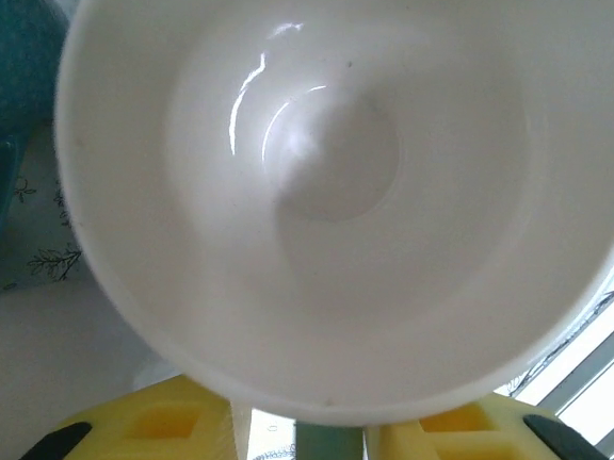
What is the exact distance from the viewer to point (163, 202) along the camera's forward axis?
8.9 centimetres

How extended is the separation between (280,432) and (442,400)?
5.33 inches

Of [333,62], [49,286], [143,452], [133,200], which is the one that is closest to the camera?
[143,452]

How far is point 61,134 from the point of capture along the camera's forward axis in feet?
0.223

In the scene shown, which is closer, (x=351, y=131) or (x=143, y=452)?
(x=143, y=452)

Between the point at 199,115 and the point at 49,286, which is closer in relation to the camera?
the point at 199,115

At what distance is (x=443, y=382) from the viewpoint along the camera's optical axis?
5.9 cm

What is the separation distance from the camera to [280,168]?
0.126m

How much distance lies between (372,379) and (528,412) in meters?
0.025

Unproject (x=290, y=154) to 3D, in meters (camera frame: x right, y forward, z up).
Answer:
(-0.005, 0.125, 0.023)

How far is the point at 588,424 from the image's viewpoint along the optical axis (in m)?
0.166

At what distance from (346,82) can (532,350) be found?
0.085 metres

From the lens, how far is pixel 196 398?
71 mm

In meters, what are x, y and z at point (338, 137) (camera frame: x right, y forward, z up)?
(0.009, 0.124, 0.028)

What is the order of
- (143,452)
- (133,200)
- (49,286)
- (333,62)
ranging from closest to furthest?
(143,452) < (133,200) < (333,62) < (49,286)

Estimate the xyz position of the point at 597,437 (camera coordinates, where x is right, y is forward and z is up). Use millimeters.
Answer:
(115, 167, -82)

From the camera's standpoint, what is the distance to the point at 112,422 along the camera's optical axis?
64 mm

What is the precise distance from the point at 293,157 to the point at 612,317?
139 millimetres

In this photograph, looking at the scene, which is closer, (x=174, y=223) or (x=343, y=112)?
(x=174, y=223)

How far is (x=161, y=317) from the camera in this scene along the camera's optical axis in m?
0.068

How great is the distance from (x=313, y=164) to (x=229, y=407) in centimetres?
7.6

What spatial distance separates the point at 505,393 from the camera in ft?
0.557

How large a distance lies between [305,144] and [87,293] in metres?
0.111
